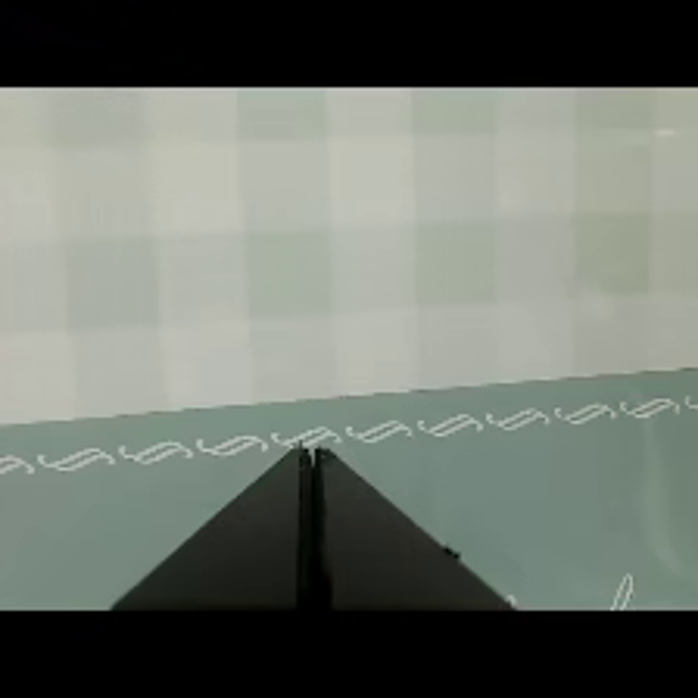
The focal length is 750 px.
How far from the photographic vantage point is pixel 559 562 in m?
0.380

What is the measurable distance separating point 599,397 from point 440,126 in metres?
0.154

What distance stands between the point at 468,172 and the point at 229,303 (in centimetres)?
12.6

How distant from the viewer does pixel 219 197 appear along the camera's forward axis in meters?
0.329

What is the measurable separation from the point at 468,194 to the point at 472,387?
0.091m

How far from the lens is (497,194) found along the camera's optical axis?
1.146 ft

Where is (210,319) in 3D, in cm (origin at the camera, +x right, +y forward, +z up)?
(-5.1, 33.6, 1.9)

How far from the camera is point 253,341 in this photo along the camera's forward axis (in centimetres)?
34.0

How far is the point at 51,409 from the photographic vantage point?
330 mm

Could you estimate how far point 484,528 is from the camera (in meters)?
0.371

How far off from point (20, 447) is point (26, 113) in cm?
14.3

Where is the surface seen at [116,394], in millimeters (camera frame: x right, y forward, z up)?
(-93, 333, -15)

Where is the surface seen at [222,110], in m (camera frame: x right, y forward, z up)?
(-0.044, 0.326, 0.109)

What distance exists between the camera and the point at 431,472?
36.3 cm

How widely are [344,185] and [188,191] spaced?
0.227 ft

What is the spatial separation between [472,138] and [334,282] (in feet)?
0.300

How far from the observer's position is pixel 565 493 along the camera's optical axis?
37.6 centimetres

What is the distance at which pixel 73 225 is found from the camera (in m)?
0.321
